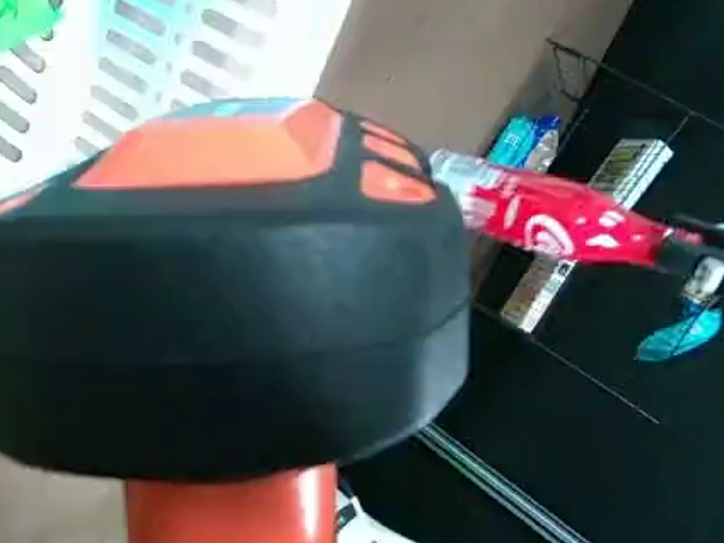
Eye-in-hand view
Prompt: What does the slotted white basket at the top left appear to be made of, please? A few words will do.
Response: Most likely plastic

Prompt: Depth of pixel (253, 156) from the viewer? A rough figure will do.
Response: 9 cm.

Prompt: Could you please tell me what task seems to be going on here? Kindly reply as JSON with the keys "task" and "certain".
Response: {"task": "possibly handling or moving a handheld device", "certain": false}

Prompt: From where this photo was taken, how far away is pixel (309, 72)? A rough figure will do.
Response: 41 cm.

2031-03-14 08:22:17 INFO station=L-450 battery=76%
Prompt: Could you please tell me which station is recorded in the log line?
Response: The station recorded in the log line is L-450.

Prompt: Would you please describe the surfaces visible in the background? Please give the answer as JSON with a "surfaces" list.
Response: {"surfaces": ["plain brownish-beige surface", "dark, nearly black surface with thin wires across it"]}

